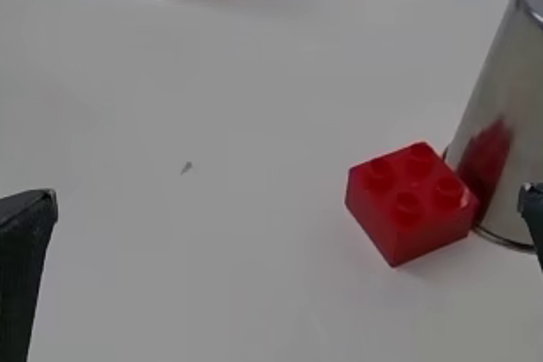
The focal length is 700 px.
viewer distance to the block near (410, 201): 21.9 cm
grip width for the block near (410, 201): 3.5 cm
